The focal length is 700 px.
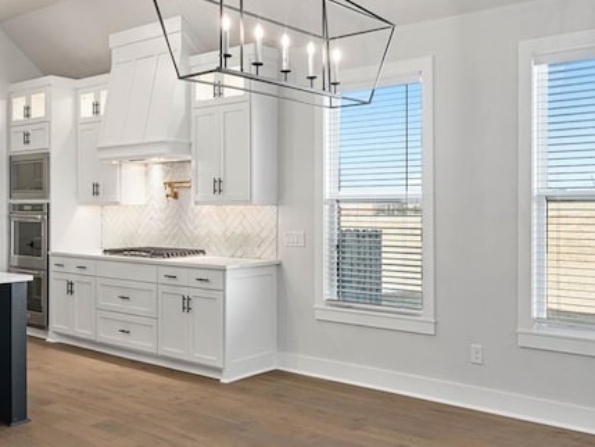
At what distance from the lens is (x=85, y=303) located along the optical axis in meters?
6.33

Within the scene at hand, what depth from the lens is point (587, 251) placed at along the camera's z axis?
4.23m

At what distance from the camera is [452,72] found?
470cm

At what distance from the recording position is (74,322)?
6443 millimetres

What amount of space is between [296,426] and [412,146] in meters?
2.10

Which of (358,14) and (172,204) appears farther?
(172,204)

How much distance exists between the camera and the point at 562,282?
4.33 metres

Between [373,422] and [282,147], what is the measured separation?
2349 mm

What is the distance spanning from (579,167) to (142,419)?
3084mm

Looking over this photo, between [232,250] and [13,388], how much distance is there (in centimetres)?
232

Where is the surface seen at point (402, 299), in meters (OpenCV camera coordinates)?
(0.76, 0.54, 5.01)

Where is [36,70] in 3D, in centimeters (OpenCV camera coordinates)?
(-279, -164, 744)

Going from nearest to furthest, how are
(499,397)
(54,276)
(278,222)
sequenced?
(499,397) < (278,222) < (54,276)

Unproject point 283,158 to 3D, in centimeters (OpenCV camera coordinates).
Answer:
(-11, -52, 561)

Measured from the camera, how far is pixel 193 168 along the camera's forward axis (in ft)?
19.0

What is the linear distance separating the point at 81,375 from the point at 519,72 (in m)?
3.87

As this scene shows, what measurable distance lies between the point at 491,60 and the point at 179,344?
3.13m

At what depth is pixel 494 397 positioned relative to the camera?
4503 millimetres

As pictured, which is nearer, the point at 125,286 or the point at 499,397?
the point at 499,397

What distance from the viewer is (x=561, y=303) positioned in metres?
4.33

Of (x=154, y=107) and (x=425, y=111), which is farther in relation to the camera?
(x=154, y=107)

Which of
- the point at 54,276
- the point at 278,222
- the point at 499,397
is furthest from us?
the point at 54,276

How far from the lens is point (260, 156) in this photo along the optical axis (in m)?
5.46
